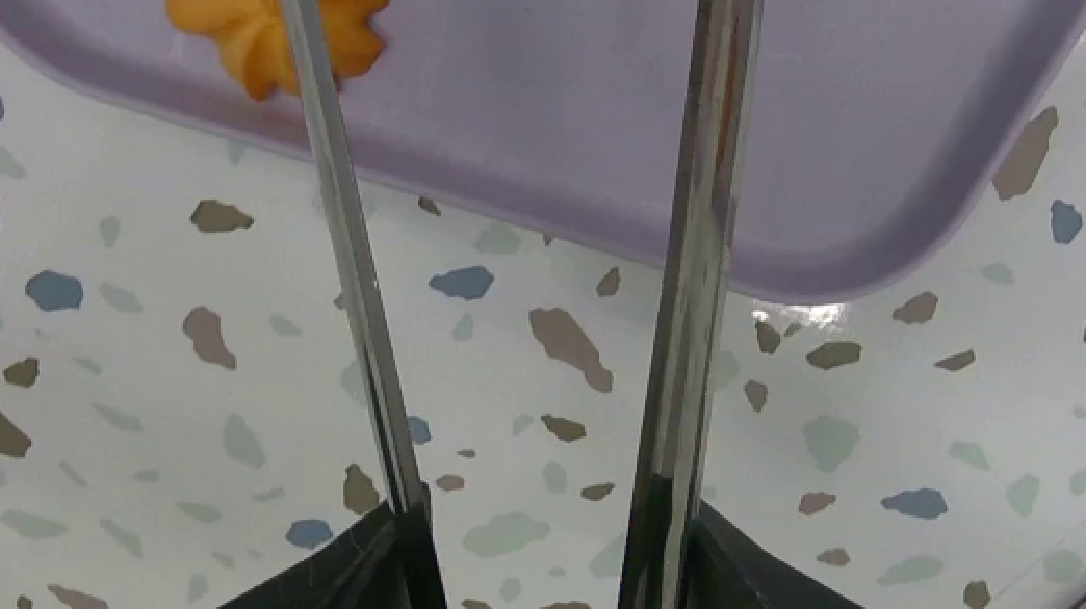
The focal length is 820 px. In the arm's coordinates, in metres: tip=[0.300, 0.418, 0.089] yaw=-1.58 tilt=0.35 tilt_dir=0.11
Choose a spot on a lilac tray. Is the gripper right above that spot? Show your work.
Lilac tray: pixel (521, 102)
Going straight down, the gripper lands at: (560, 331)
Gap right in the image ≈ -0.009 m
Gap up in the image ≈ 0.058 m
Image right, in the arm's axes = (cos(yaw), sin(yaw)) = (cos(-1.58), sin(-1.58)) = (-0.009, -1.000)
Image up, in the arm's axes = (-sin(yaw), cos(yaw)) = (1.000, -0.009)
Move = gap right * image right + gap up * image up = -0.009 * (-0.009, -1.000) + 0.058 * (1.000, -0.009) = (0.058, 0.008) m
New position = tip + move = (0.300, 0.418) + (0.058, 0.008) = (0.358, 0.426) m
Length of the move = sqrt(0.058^2 + 0.008^2) = 0.059 m
Lined up (within 0.02 m)? 0.059 >= 0.02, so no
